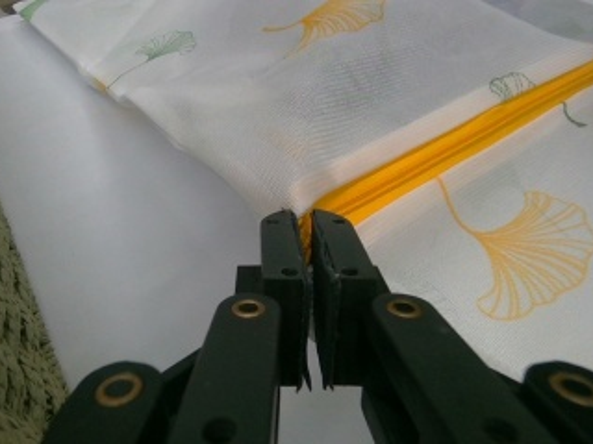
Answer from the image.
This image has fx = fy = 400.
Query: Can you tell how far the surface at (128, 352) is from the camera?
Result: 14.7 cm
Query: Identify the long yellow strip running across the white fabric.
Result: It is a zipper on the white mesh fabric.
Query: Which has the larger distance to the camera, the zipper located at (464, 139) or the surface at (56, 84)?
Result: the surface at (56, 84)
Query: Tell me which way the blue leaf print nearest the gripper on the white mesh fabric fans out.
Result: That leaf print is yellow-orange, not blue.
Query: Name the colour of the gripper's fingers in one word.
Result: Black
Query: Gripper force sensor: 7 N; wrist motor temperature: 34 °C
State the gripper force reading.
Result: 7 N
Query: What's the range from the camera to the surface at (69, 110)?
Result: 24.6 cm
